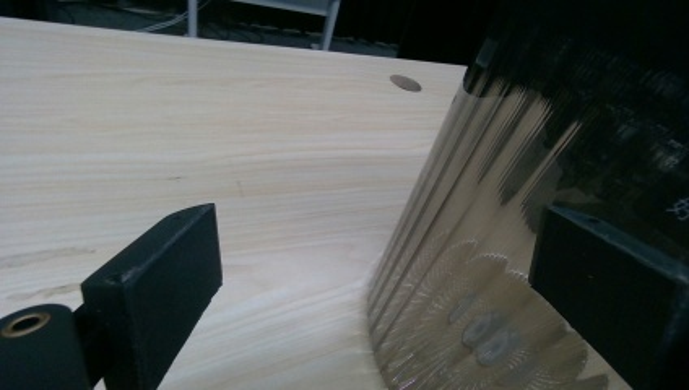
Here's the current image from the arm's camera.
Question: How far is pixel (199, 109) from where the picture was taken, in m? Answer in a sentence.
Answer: Pixel (199, 109) has a depth from the camera of 0.336m.

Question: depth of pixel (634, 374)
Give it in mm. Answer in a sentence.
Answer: Pixel (634, 374) appears at a camera distance of 66mm.

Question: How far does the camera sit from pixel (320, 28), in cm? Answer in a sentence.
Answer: The camera is separated from pixel (320, 28) by 243.5cm.

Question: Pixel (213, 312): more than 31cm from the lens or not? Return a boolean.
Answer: False

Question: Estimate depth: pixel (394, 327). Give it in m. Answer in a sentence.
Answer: Pixel (394, 327) appears at a camera distance of 0.186m.

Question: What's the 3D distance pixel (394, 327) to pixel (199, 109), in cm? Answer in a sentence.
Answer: distance from pixel (394, 327) to pixel (199, 109) is roughly 27.0cm

